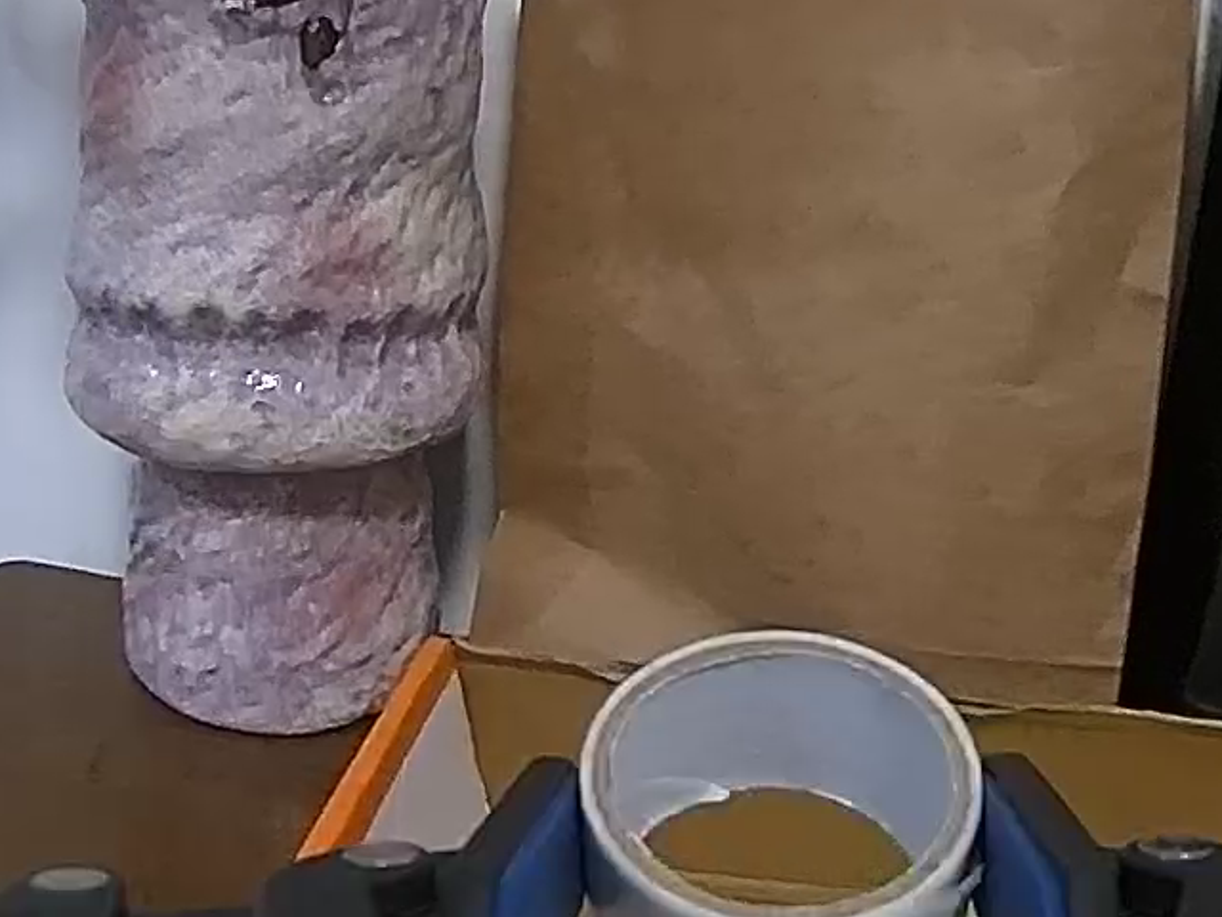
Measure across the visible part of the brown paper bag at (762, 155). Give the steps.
Actual span ≈ 20.4 cm
Edge pixels: (511, 134), (1177, 190)
Apparent span = √((1177 - 511)² + (190 - 134)²) = 668 px
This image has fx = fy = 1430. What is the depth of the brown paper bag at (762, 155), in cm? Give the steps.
Depth = focal length · actual span / apparent span = 1430 · 20.4 / 668 = 43.7 cm
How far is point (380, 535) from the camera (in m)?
0.43
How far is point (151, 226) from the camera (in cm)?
36.2
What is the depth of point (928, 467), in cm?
41.5
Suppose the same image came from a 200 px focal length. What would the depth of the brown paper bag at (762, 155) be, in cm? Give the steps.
Depth = focal length · actual span / apparent span = 200 · 20.4 / 668 = 6.1 cm
